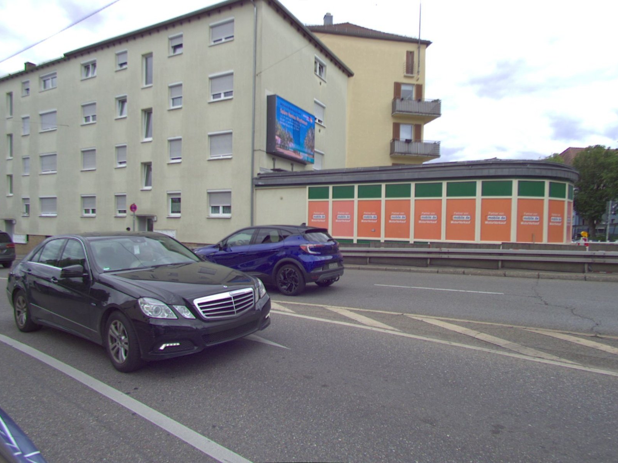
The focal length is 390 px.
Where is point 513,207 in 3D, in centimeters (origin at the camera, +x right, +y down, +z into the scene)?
(712, -80, 1348)

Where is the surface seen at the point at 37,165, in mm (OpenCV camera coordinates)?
(-19471, -4620, 27429)

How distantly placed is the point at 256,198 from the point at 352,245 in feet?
36.4

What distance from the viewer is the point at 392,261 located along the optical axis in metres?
13.4

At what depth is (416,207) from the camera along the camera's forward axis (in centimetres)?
1483

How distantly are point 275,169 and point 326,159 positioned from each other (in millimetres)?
6252

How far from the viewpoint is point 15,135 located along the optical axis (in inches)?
1134

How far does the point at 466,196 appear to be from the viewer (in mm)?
14019

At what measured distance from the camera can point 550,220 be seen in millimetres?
13665

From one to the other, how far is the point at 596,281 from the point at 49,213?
30843 mm

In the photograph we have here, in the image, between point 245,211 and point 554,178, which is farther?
point 245,211

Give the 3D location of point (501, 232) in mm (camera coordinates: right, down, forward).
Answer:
(6782, 35, 13626)

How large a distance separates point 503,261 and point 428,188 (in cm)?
406

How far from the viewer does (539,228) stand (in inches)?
534

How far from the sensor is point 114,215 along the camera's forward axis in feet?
77.1

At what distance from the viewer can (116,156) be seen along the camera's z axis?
2350 cm

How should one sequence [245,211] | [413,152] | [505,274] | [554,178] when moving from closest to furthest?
1. [505,274]
2. [554,178]
3. [245,211]
4. [413,152]

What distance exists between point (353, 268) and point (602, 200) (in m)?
50.1

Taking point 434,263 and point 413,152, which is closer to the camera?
point 434,263

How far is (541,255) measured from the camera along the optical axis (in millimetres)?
11119

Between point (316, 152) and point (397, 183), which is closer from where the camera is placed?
point (397, 183)

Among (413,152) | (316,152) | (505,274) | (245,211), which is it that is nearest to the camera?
(505,274)

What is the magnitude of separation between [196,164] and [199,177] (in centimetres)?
74
